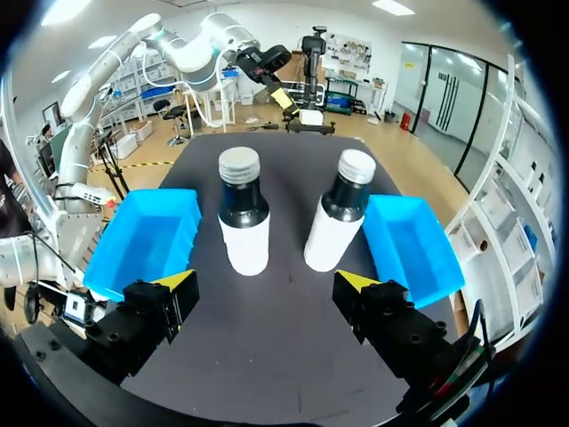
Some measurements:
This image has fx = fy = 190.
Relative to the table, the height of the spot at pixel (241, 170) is 19.2 centimetres.
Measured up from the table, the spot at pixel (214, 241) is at 0.0 centimetres.
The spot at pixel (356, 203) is 14.8 centimetres above the table.
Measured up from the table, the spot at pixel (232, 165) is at 19.5 centimetres.
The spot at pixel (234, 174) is 18.7 centimetres above the table.
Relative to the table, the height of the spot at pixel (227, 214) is 13.6 centimetres.
